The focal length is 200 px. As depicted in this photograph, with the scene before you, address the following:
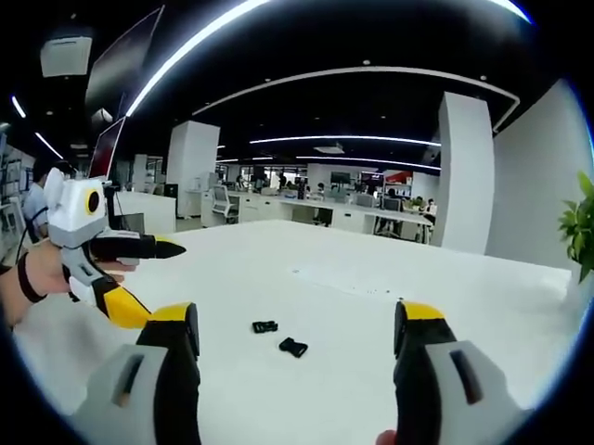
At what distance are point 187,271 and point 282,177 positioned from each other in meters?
4.244

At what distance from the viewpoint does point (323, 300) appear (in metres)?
0.315

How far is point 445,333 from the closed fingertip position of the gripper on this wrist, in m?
0.090

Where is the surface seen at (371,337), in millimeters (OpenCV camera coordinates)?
(101, 156, 215)

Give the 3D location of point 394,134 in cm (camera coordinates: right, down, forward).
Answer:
(233.4, -205.8, 388.4)

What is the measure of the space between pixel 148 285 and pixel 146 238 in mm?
136

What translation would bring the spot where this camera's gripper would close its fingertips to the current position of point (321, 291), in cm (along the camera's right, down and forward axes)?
(3.6, 7.5, 22.1)

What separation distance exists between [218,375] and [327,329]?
0.155 metres

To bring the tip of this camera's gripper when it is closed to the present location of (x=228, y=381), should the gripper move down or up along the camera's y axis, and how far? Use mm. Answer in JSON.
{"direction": "down", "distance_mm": 100}

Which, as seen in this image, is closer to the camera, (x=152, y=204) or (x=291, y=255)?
(x=291, y=255)

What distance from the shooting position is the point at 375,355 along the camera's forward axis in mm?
180

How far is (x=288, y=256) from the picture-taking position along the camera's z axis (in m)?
0.540

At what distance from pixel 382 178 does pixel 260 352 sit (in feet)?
16.677

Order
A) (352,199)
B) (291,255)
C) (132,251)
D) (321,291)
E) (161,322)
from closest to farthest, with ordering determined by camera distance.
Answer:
(161,322)
(132,251)
(321,291)
(291,255)
(352,199)

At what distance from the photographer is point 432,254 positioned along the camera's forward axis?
2.046 ft

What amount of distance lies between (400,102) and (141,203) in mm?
4151

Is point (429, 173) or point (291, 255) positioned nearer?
point (291, 255)

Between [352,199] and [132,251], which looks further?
[352,199]

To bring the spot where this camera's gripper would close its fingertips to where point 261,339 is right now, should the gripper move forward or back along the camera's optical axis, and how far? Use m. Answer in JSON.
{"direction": "forward", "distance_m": 0.079}

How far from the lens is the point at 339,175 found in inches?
177.12

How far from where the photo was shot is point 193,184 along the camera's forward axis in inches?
165.96

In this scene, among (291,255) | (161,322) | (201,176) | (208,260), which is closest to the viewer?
(161,322)

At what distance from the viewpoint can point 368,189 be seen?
4654 millimetres

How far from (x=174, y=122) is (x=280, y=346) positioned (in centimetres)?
572.9

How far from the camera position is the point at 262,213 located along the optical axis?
9.718ft

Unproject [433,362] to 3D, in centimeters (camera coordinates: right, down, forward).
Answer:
(4.8, 4.9, 4.2)

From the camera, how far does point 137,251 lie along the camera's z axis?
0.189m
